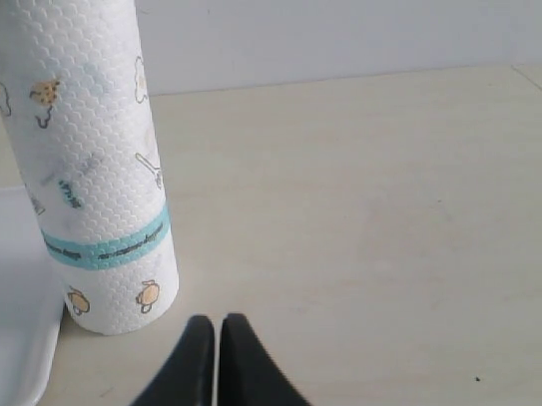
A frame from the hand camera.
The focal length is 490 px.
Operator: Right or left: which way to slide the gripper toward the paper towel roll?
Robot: Left.
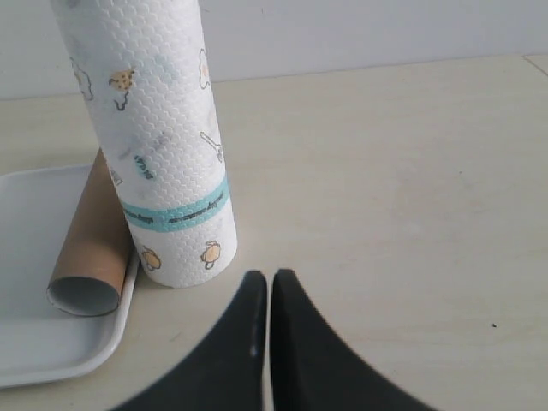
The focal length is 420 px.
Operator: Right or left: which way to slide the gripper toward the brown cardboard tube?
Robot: Left.
